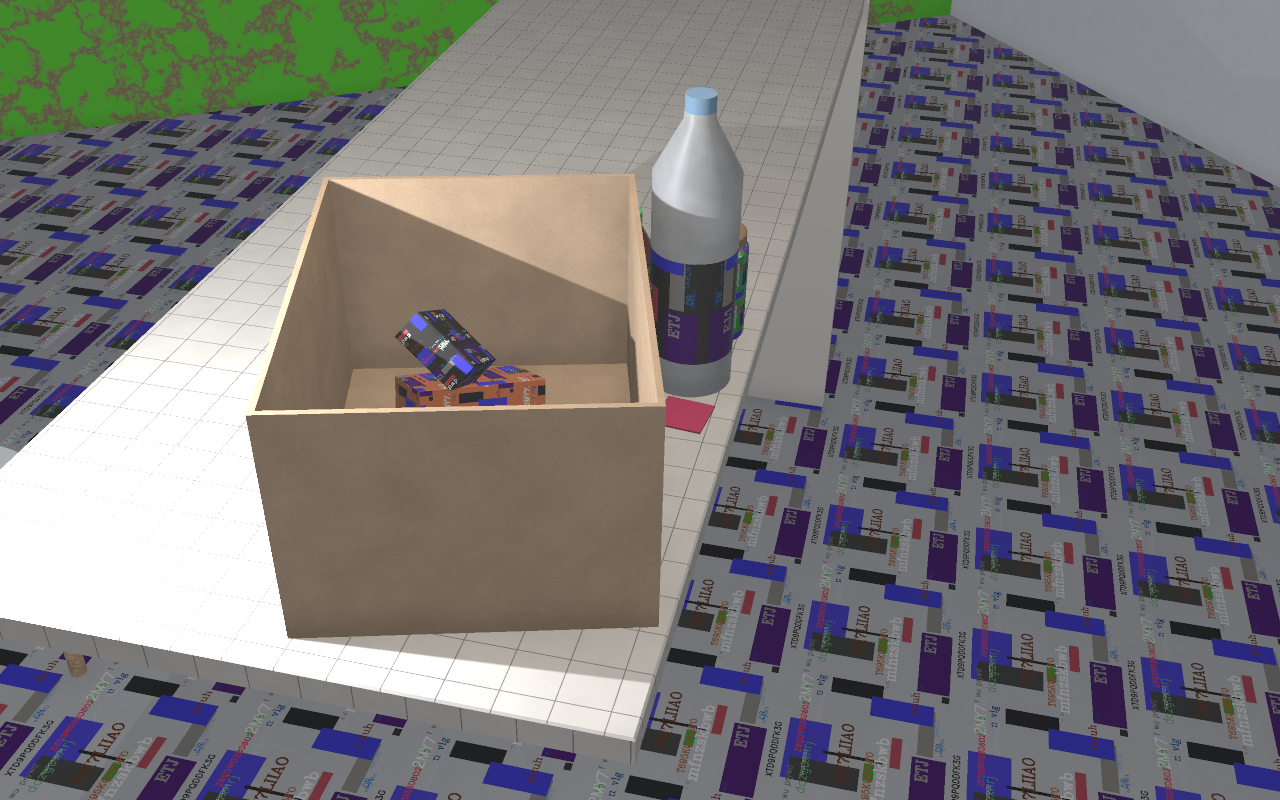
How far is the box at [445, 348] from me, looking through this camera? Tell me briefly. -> Roughly 1.10 meters.
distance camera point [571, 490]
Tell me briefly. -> About 0.98 meters.
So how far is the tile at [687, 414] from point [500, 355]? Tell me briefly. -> About 0.21 meters apart.
